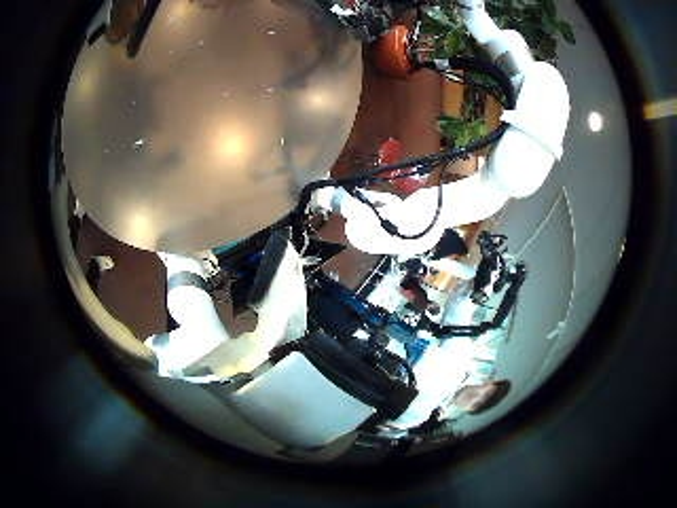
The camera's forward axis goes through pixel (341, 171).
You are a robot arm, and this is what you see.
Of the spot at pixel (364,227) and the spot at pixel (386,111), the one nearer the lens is the spot at pixel (364,227).
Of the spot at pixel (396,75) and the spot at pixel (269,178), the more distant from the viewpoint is the spot at pixel (396,75).
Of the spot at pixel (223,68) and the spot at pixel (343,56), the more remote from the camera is the spot at pixel (343,56).
